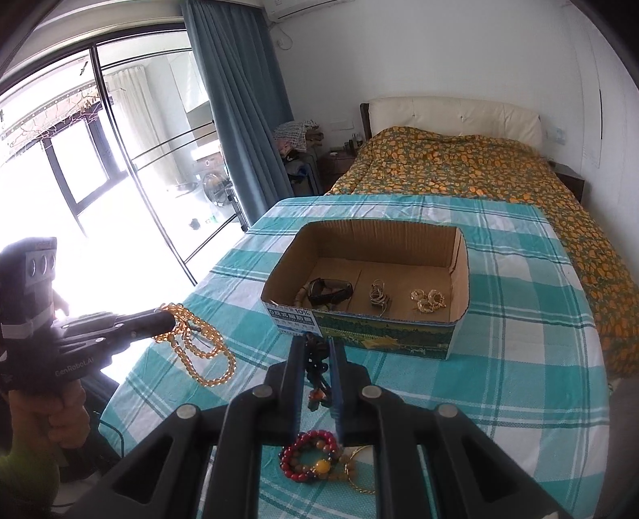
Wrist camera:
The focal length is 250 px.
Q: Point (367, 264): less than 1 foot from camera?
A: no
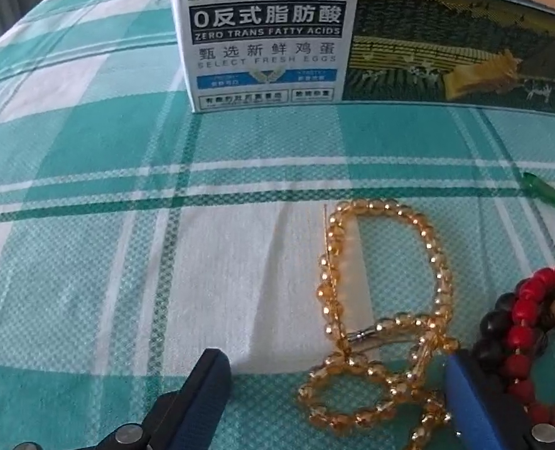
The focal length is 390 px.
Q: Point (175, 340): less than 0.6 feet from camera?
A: yes
